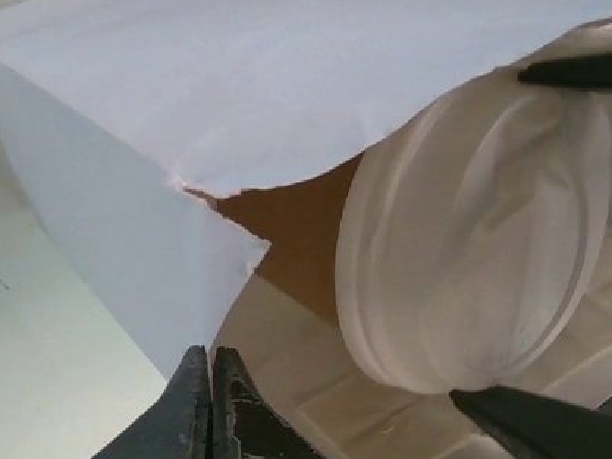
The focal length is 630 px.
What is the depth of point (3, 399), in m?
0.35
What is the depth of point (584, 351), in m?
0.20
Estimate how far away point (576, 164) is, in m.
0.16
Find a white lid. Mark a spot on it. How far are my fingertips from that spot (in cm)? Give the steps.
Where the fingertips would meet: pixel (213, 360), depth ≈ 14.9 cm
White lid: pixel (479, 201), depth ≈ 14.6 cm
Forward = object depth - fingertip depth = 14.6 - 14.9 = -0.3 cm
Right of the fingertips ≈ 6.2 cm
Down from the fingertips ≈ -3.7 cm
Total distance = √(forward² + right² + down²) = √((-0.3)² + 6.2² + (-3.7)²) = 7.2 cm
